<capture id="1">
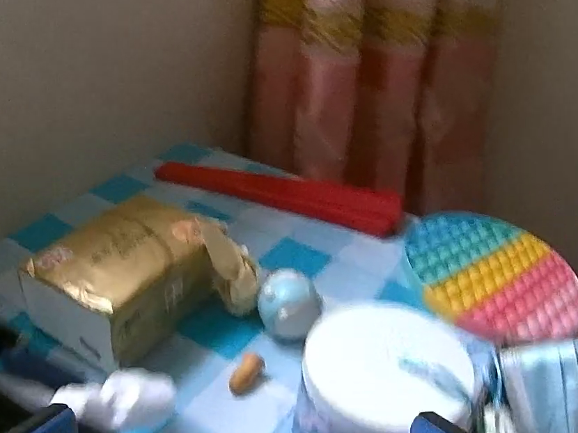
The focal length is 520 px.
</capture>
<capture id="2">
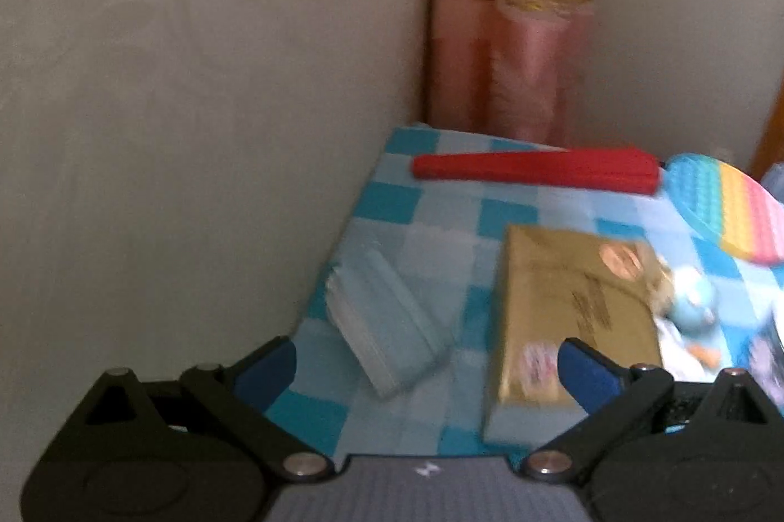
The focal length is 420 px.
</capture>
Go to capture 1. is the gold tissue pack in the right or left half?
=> left
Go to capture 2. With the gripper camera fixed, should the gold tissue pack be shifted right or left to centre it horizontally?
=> left
